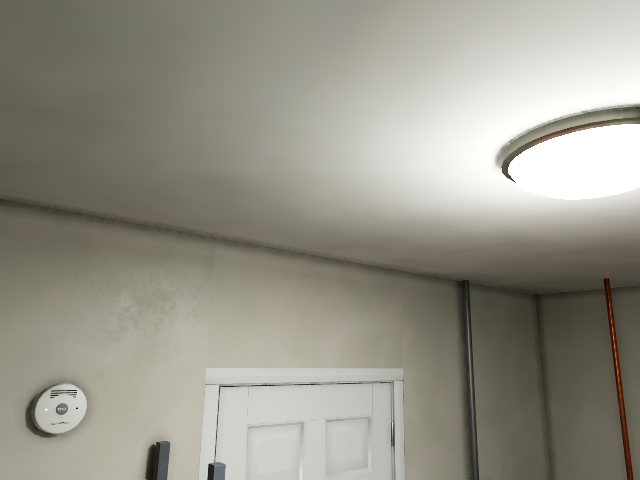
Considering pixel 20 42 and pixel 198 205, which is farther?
pixel 198 205

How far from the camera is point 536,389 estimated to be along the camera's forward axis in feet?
8.72

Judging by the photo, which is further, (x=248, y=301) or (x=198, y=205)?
(x=248, y=301)

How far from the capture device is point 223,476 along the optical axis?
108.4cm

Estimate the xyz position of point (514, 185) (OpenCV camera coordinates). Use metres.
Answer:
(0.430, -0.120, 1.064)

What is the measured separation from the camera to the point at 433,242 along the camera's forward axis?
1603 mm

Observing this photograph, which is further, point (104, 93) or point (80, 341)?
point (80, 341)

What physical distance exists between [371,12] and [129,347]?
1.17m

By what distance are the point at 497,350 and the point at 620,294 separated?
68.9cm

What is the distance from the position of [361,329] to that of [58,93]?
1450 millimetres

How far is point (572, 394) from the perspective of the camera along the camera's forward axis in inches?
101.37

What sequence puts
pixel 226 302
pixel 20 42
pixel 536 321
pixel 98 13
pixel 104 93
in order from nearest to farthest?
pixel 98 13 < pixel 20 42 < pixel 104 93 < pixel 226 302 < pixel 536 321

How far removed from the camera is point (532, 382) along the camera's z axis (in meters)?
2.64

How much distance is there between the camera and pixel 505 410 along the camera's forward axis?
244.3 cm

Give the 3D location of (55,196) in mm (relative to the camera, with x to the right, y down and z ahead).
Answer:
(-663, -109, 1207)

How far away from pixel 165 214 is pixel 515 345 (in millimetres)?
2052

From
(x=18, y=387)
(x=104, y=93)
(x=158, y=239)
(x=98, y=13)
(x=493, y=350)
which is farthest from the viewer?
(x=493, y=350)

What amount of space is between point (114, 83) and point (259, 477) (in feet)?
4.38

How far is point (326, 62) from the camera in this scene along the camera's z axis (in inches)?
24.89

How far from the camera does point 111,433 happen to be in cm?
130.2

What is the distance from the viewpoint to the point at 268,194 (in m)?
1.16

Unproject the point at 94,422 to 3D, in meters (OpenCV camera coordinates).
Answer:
(-0.600, 0.486, 1.281)

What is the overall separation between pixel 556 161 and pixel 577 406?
2235 millimetres
